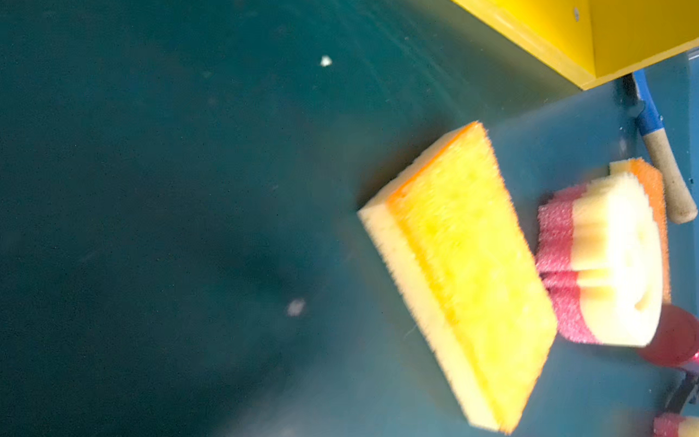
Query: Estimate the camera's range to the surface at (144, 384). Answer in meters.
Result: 0.090 meters.
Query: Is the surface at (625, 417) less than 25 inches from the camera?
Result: Yes.
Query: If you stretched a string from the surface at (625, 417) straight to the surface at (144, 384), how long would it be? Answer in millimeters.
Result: 364 millimeters.
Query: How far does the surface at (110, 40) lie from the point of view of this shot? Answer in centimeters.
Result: 10.0 centimeters.
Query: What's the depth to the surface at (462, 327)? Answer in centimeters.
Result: 14.6 centimeters.
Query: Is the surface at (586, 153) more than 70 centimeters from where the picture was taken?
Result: No.
